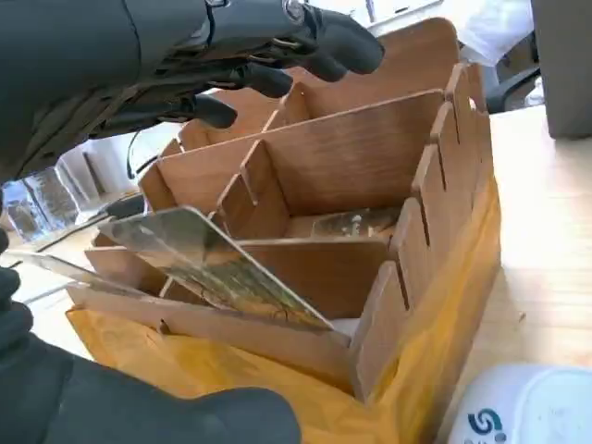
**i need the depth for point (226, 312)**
140 millimeters

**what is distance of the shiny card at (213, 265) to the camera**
107 millimeters

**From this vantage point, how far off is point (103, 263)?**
231 millimeters

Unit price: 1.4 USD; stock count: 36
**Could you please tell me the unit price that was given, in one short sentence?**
The unit price given is 1.4 USD.

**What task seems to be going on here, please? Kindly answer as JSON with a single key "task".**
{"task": "handling or sorting flat, card-like items in a divided wooden box"}

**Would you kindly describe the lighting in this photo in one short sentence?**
The scene is brightly lit, with some washed-out areas in the background.

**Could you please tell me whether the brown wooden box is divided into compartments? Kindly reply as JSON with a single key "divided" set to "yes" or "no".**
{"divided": "yes"}

